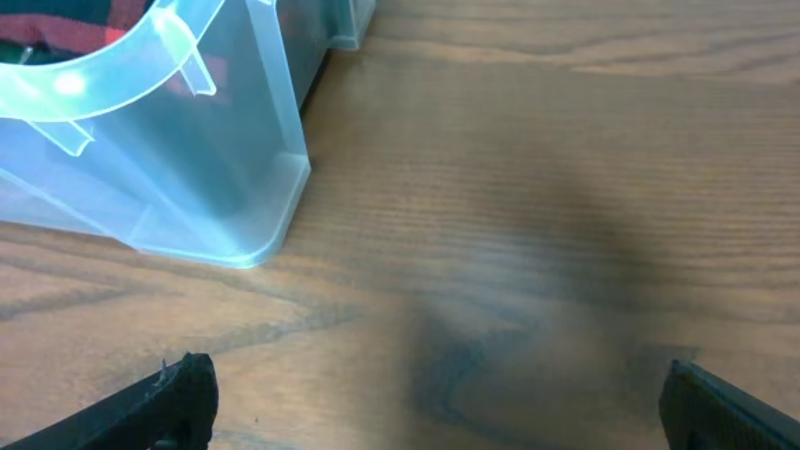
(1) What is the fingertip distance to the plaid garment at (65, 18) (cm)?
Solution: 22.9 cm
